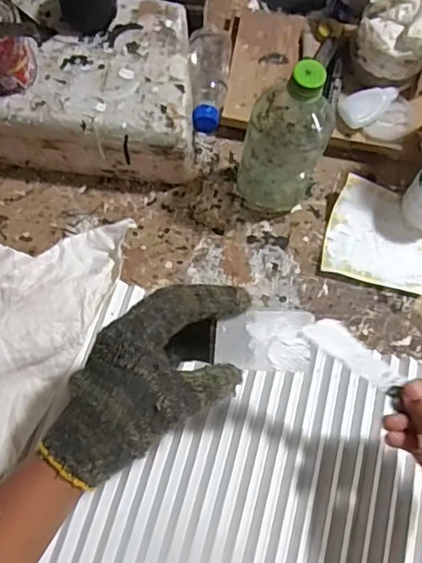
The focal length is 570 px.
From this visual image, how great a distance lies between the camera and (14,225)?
0.631 m

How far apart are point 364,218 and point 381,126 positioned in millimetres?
109

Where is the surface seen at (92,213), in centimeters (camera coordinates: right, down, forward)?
(-13.4, -7.7, 64.7)

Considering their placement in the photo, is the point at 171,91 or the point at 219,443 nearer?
the point at 219,443

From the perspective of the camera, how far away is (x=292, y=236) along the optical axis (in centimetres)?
65.9

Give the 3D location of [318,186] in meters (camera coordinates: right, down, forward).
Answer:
(0.127, -0.111, 0.686)

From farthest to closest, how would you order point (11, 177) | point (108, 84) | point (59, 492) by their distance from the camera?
point (11, 177) → point (108, 84) → point (59, 492)

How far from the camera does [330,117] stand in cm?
54.5

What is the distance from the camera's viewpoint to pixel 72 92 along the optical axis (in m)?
0.585

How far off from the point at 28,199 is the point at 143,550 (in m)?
0.400

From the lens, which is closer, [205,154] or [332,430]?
[332,430]

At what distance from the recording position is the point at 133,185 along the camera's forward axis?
0.667m

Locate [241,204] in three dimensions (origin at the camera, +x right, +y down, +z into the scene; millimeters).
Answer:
(35, -89, 668)

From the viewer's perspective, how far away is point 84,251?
1.681ft

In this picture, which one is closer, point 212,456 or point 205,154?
point 212,456

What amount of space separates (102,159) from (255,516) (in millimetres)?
395

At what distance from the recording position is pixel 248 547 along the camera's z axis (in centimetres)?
43.3

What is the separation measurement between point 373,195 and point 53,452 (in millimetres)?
486

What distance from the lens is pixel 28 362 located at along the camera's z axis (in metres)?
0.439

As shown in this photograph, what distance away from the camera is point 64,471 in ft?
1.119

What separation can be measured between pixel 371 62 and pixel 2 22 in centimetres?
39.2

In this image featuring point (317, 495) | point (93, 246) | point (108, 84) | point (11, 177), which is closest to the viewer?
point (317, 495)

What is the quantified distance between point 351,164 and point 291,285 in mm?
171
